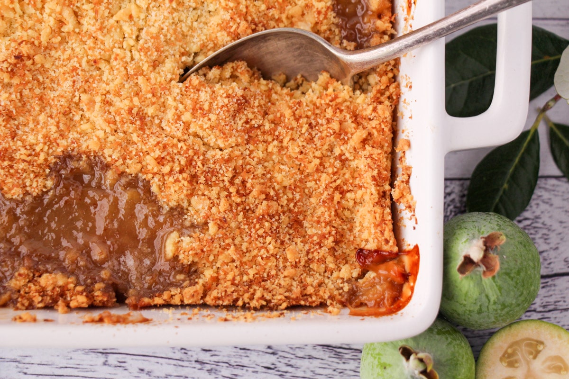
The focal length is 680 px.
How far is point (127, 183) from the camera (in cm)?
25.3
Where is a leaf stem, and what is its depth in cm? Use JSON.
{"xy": [544, 111], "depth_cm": 29.9}
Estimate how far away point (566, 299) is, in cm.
30.0
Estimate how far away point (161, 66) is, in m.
0.256
